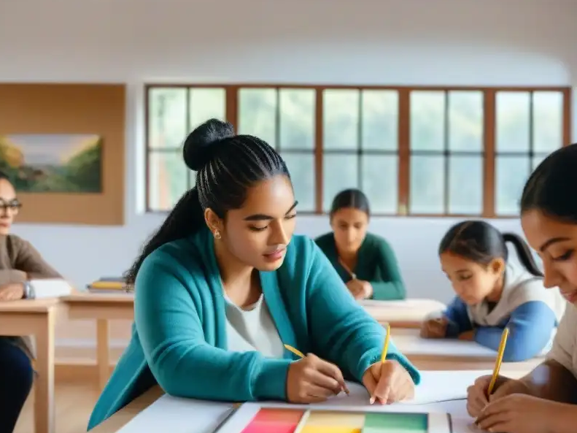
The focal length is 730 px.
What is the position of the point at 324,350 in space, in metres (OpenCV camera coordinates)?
(0.08, 0.28, 1.53)

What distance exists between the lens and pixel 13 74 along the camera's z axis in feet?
18.8

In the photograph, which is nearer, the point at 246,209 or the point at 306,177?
the point at 246,209

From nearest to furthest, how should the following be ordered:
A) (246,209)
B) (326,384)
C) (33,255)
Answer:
(326,384)
(246,209)
(33,255)

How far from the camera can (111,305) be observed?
332cm

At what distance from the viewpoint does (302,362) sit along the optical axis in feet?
3.90

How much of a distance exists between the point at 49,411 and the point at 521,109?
421 cm

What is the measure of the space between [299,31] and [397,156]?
122cm

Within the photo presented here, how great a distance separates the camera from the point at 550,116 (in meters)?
5.63

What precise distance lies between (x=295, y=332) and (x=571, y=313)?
22.3 inches

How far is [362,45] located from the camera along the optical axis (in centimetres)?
560

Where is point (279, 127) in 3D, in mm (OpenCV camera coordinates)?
(-68, -698, 5720)

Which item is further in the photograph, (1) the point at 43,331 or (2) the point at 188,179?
(2) the point at 188,179

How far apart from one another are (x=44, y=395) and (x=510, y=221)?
3.85 meters

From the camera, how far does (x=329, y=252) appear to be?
392 cm

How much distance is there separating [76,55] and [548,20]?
11.8 feet

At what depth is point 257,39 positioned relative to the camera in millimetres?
5623

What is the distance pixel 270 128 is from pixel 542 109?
212cm

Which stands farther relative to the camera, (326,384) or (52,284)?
(52,284)

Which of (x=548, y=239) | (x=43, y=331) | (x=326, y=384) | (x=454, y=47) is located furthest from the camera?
(x=454, y=47)

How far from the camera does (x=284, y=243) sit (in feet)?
4.61

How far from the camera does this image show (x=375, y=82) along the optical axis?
5.60 m

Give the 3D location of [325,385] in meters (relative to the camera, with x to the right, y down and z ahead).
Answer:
(0.06, 0.28, 1.19)
